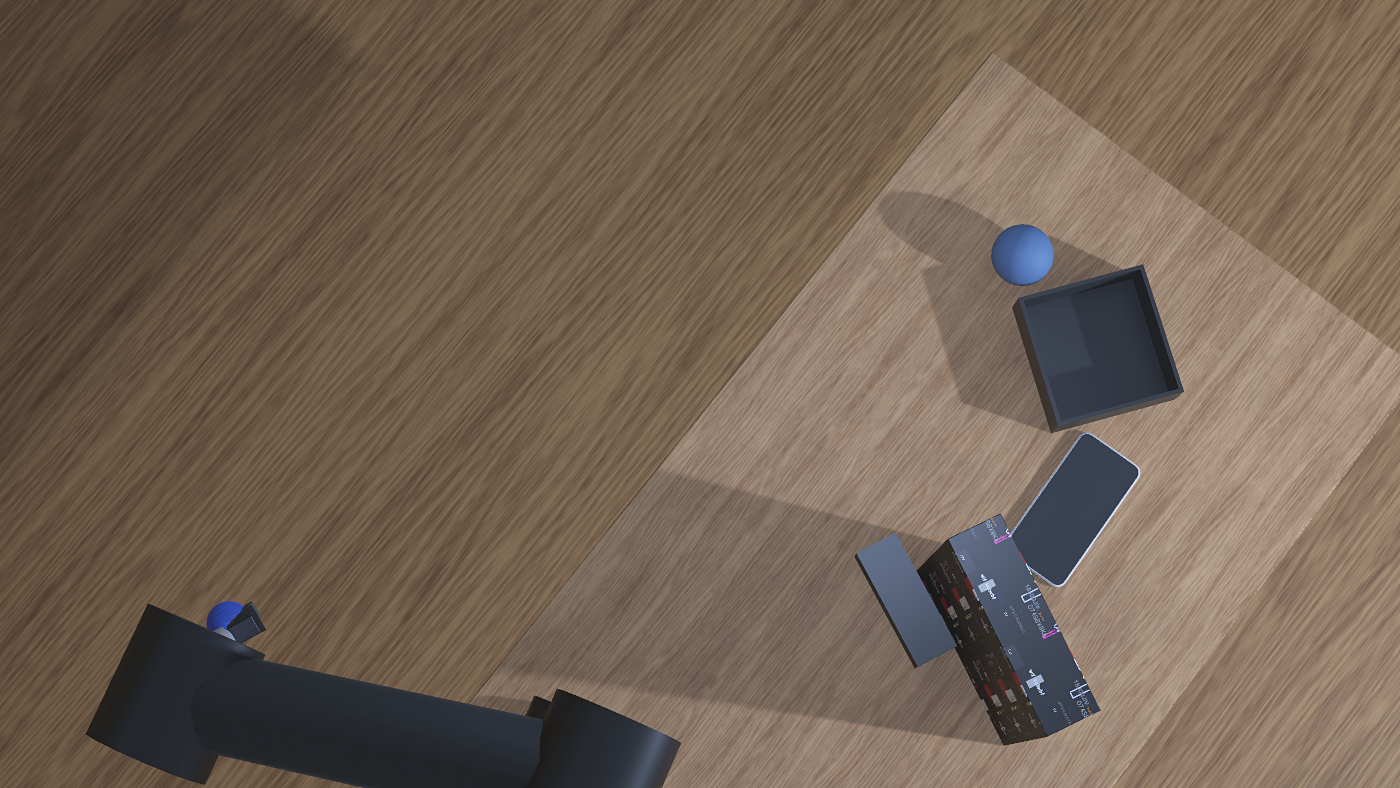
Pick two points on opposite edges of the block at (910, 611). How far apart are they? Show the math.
Physical span ≈ 13.3 cm
Edges: (874, 544), (935, 656)
Span in pixels = sqrt((935 - 874)^2 + (656 - 544)^2) = 128 px
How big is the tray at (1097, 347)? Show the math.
Physical span ≈ 15.5 cm
Edges: (1031, 368), (1163, 327)
Span in pixels = sqrt((1163 - 1031)^2 + (368 - 327)^2) = 138 px
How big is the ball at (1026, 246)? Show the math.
Physical span ≈ 6.6 cm
Edges: (1008, 282), (1036, 227)
Span in pixels = sqrt((1036 - 1008)^2 + (282 - 227)^2) = 62 px
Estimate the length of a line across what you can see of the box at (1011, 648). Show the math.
Physical span ≈ 20.4 cm
Edges: (955, 535), (1054, 732)
Span in pixels = sqrt((1054 - 955)^2 + (732 - 535)^2) = 220 px
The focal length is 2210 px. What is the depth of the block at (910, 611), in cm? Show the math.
Distance from the camera = focal length * physical span / span in pixels = 2210 * 13.3 / 128 = 229.6 cm
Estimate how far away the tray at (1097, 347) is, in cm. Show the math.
Distance from the camera = focal length * physical span / span in pixels = 2210 * 15.5 / 138 = 248.2 cm
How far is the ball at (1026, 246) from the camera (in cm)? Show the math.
Distance from the camera = focal length * physical span / span in pixels = 2210 * 6.6 / 62 = 235.3 cm
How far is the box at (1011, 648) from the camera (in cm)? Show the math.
Distance from the camera = focal length * physical span / span in pixels = 2210 * 20.4 / 220 = 204.9 cm
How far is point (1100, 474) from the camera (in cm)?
237.1
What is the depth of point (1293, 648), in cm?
327.5
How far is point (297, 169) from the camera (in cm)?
339.9
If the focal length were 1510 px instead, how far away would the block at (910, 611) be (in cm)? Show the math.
Distance from the camera = focal length * physical span / span in pixels = 1510 * 13.3 / 128 = 156.9 cm
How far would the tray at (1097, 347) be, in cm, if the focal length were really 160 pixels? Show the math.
Distance from the camera = focal length * physical span / span in pixels = 160 * 15.5 / 138 = 18.0 cm
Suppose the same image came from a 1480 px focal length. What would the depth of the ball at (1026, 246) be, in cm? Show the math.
Distance from the camera = focal length * physical span / span in pixels = 1480 * 6.6 / 62 = 157.5 cm
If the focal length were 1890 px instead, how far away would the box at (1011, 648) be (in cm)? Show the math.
Distance from the camera = focal length * physical span / span in pixels = 1890 * 20.4 / 220 = 175.3 cm
